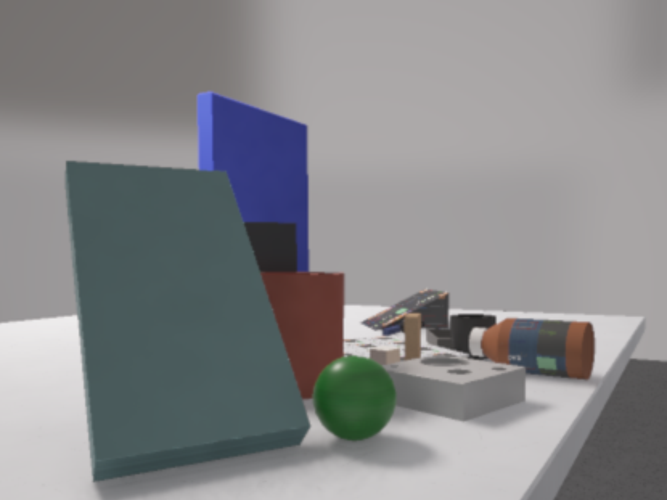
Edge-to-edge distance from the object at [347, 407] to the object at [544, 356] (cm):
22.5
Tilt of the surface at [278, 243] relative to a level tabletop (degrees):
90
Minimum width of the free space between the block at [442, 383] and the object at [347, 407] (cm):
5.7
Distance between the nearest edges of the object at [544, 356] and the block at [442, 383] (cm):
7.4
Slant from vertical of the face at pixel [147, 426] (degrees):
43
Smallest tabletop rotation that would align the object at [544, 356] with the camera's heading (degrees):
53
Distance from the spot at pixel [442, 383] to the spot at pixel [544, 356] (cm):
17.4
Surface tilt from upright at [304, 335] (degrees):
1
